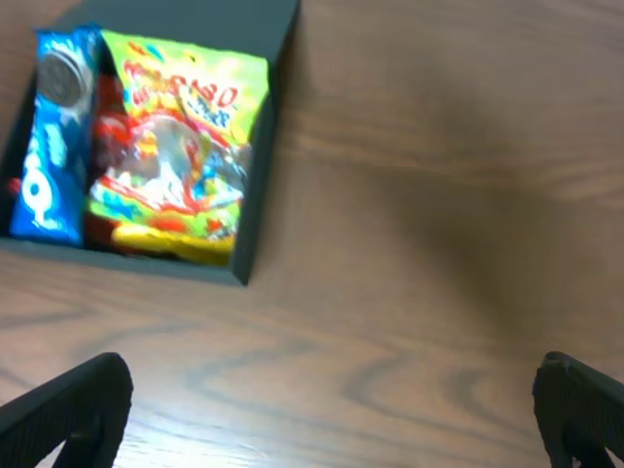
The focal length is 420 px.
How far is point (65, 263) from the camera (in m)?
0.383
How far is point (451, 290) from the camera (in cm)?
39.8
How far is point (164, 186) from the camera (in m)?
0.335
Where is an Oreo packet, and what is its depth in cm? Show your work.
Pixel: (47, 220)
Edge pixels: (45, 240), (66, 32)
Size in the image = √((66 − 45)² + (240 − 32)²) = 209 px
Actual size ≈ 16.5 cm
Distance = focal length × actual size ÷ size in the image = 420 × 16.5 ÷ 209 = 33.2 cm
